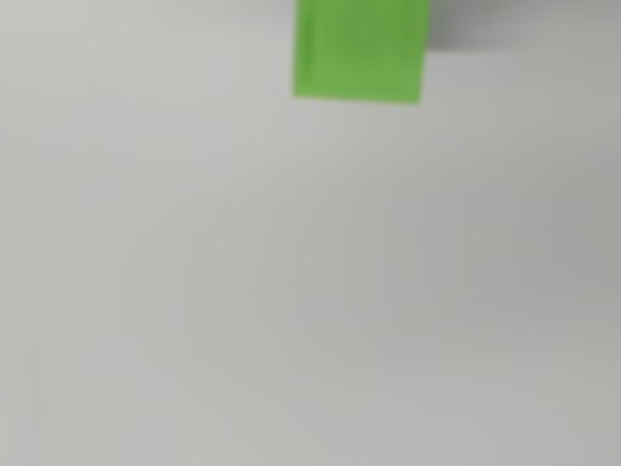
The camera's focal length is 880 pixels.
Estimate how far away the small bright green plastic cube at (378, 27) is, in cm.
35.5
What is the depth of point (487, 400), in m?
0.53
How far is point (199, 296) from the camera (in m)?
0.51
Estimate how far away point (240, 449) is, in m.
0.54
